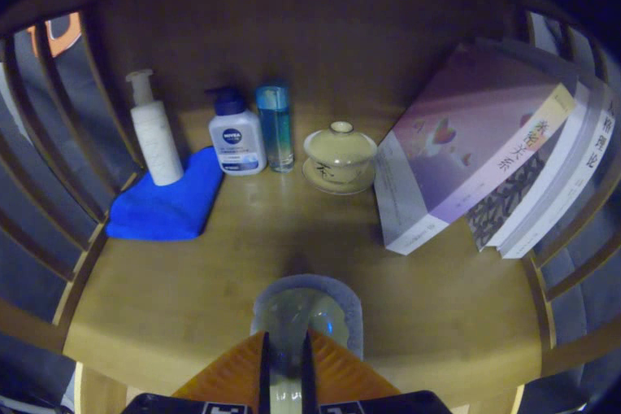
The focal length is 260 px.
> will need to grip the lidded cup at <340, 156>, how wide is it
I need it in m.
0.075 meters
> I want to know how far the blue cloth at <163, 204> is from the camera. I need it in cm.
28.0 centimeters
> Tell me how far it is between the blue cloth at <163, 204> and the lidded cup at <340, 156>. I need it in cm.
20.9 centimeters
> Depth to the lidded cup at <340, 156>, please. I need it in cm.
26.2 centimeters
